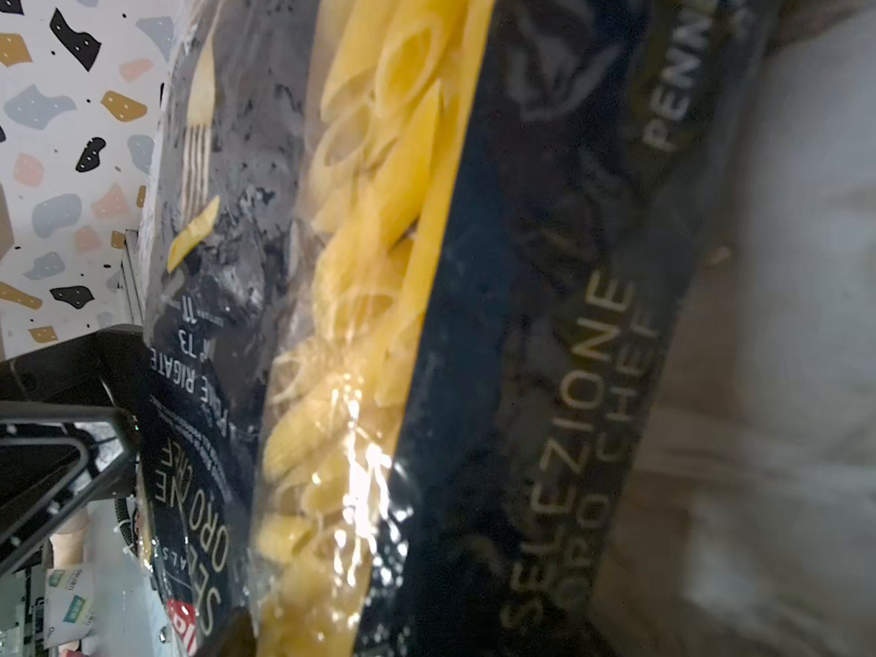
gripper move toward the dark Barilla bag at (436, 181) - Right by 0.6 cm, then up by 8.1 cm, then forward by 0.5 cm.
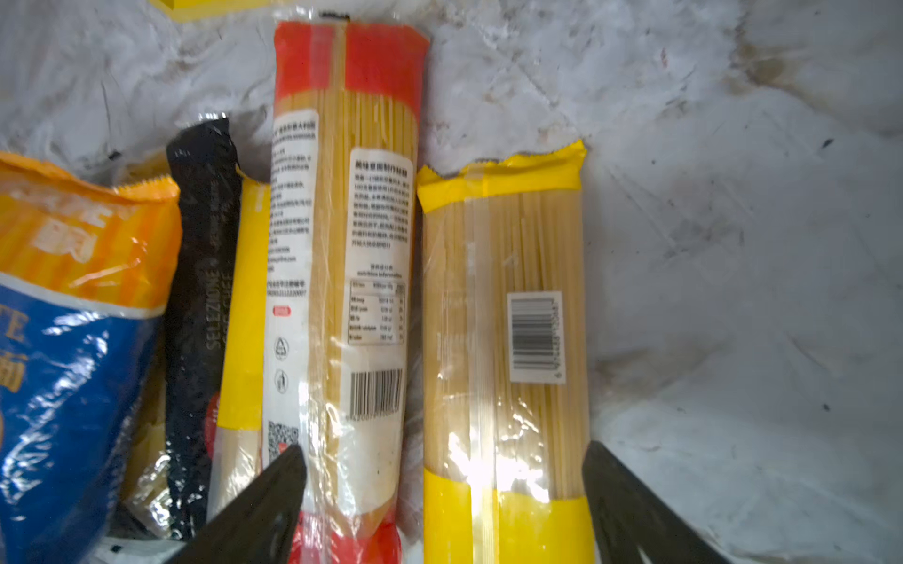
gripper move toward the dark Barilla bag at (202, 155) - Left by 15.8 cm, then up by 6.2 cm, then forward by 16.1 cm.
